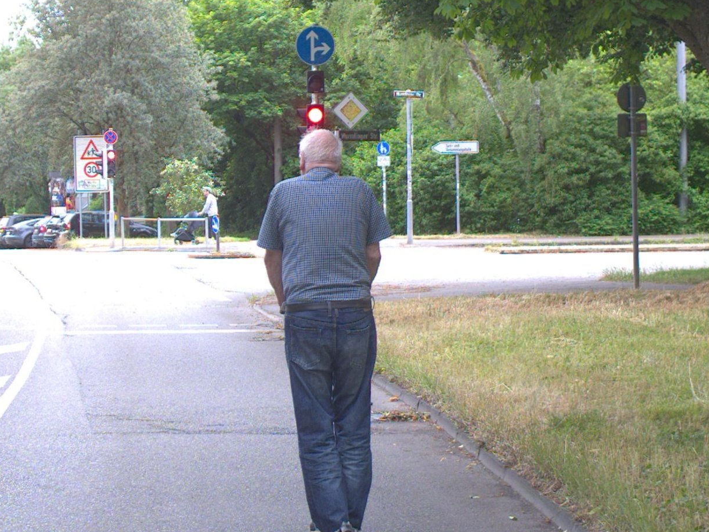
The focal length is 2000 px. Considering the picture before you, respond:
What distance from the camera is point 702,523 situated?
8.66 metres

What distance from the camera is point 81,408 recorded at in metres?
15.9

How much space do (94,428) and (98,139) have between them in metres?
57.4

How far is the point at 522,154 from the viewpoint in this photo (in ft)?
207

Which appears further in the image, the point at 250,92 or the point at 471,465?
the point at 250,92

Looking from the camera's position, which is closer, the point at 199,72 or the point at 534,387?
the point at 534,387

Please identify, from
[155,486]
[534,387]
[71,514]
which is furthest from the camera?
[534,387]

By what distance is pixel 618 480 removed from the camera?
9654 millimetres

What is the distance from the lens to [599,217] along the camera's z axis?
201 ft

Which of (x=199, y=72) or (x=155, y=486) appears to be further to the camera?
(x=199, y=72)

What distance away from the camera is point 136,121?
228 feet

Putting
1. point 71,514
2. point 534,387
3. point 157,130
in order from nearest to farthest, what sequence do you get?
1. point 71,514
2. point 534,387
3. point 157,130

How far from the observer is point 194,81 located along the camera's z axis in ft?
229

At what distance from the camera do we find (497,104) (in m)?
62.7

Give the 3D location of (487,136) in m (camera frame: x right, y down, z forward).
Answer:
(4.21, -4.09, 63.53)

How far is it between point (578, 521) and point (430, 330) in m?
10.8

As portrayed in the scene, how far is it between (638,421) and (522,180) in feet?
165

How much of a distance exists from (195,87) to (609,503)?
2394 inches

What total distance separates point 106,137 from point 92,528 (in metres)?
62.0

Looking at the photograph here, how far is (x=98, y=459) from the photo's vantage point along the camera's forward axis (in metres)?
12.5

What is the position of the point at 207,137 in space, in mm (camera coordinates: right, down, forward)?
(-5169, -4483, 70058)

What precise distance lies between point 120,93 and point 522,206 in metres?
15.1

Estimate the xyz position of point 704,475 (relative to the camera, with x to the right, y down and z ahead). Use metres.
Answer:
(1.70, 1.01, 9.78)
